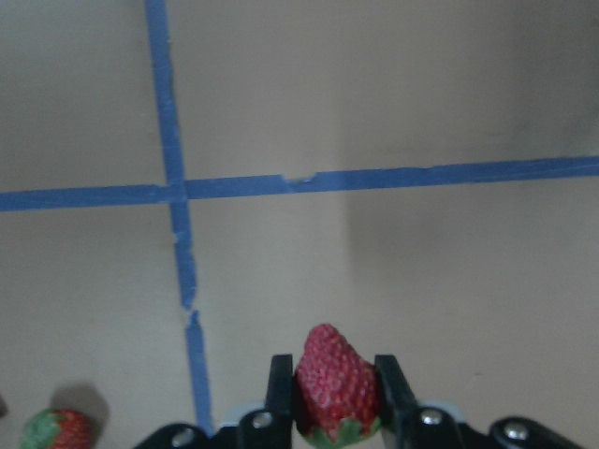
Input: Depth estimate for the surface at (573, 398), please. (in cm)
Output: 23.5 cm or so.
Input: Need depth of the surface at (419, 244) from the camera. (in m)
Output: I'd estimate 0.222 m.
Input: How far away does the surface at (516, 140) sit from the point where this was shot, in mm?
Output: Its depth is about 212 mm.
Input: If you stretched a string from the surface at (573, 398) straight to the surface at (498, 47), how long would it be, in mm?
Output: I'd say 189 mm.
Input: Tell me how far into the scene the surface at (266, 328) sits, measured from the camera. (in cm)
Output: Looks like 23.1 cm.
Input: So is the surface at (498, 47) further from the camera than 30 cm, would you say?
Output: No.
